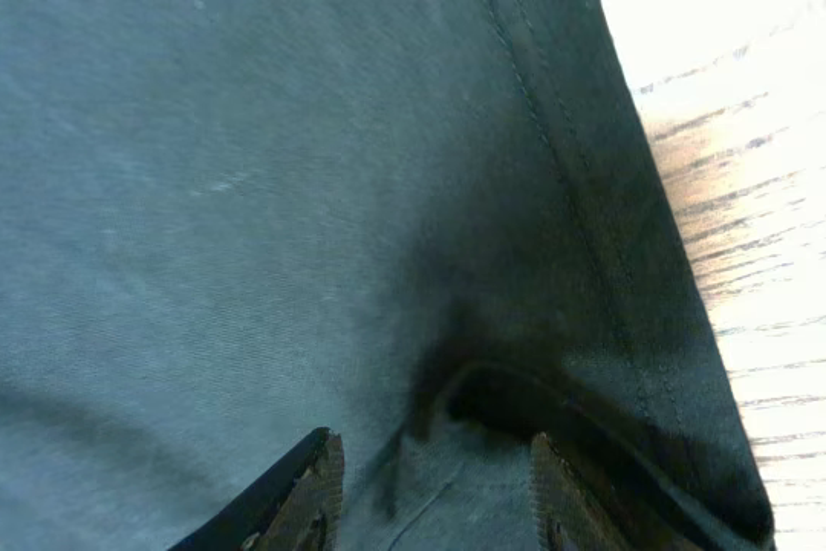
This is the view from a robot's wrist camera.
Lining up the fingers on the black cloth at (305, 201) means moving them 32 millimeters to the left and 36 millimeters up.
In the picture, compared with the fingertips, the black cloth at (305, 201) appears higher.
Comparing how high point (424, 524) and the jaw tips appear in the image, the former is lower.
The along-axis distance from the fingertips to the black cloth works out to 47 millimeters.
